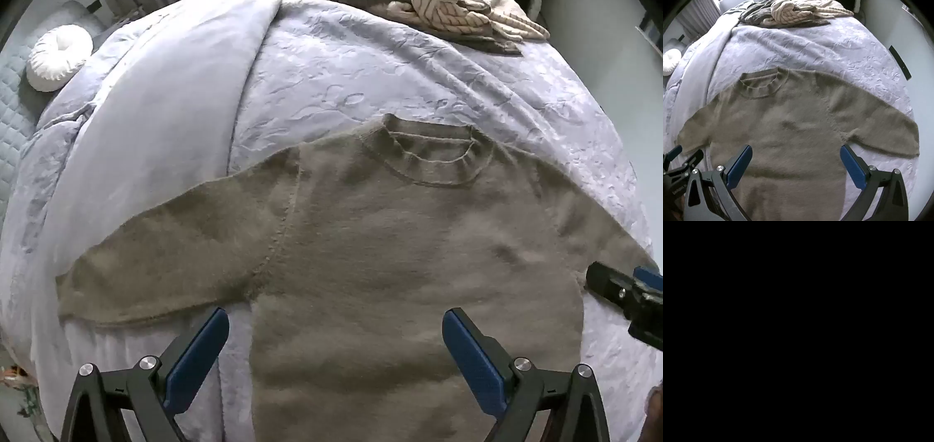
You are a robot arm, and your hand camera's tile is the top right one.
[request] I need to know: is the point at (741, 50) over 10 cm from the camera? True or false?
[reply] true
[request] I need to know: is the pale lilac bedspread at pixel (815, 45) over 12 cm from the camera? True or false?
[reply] true
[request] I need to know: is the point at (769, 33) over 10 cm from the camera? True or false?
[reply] true
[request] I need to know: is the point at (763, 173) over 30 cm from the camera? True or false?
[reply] false
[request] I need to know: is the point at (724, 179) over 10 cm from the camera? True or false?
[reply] false
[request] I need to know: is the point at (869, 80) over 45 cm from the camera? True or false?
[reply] false
